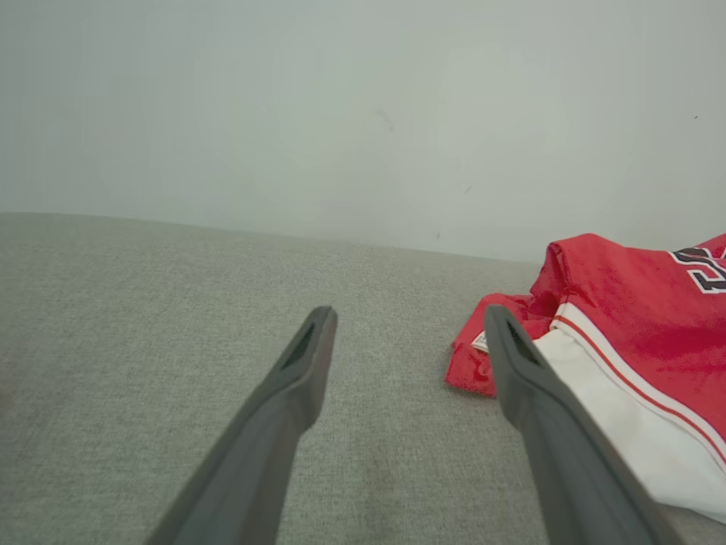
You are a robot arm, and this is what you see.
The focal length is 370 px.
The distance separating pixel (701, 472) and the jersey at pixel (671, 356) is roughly six centimetres.
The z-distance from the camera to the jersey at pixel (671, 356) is twenty centimetres.
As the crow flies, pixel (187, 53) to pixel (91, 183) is twenty-two centimetres.
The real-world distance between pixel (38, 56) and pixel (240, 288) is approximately forty-four centimetres.
